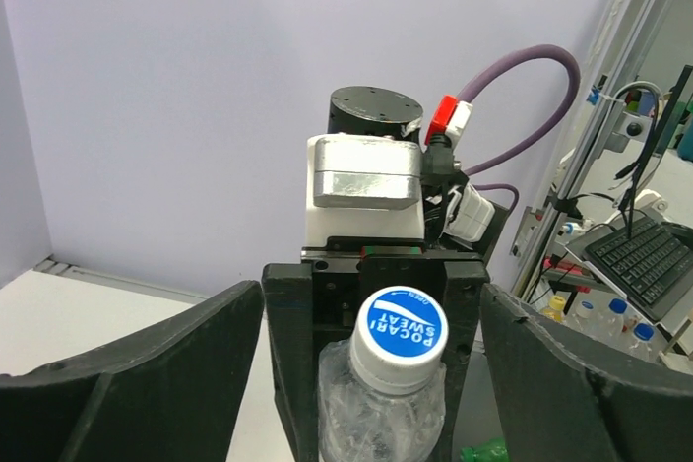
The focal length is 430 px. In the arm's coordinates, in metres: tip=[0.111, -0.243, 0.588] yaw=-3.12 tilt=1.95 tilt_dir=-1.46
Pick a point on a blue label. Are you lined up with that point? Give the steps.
Blue label: at (403, 315)
Spot straight below the gripper: (350, 361)
Error right in the image ~ 0.011 m
Error up in the image ~ -0.013 m (measured in the arm's xy plane; from this camera angle, the point appears above the landing spot)
Image right, in the arm's axes = (cos(yaw), sin(yaw)) = (cos(-3.12), sin(-3.12)) = (-1.000, -0.022)
Image up, in the arm's axes = (-sin(yaw), cos(yaw)) = (0.022, -1.000)
Move = error right * image right + error up * image up = 0.011 * (-1.000, -0.022) + (-0.013) * (0.022, -1.000) = (-0.011, 0.013) m
Goal = tip + move = (0.111, -0.243) + (-0.011, 0.013) = (0.100, -0.230) m
Length of the move = sqrt((-0.011)**2 + 0.013**2) = 0.017 m
Lined up (within 0.02 m)? 0.017 < 0.02, so yes
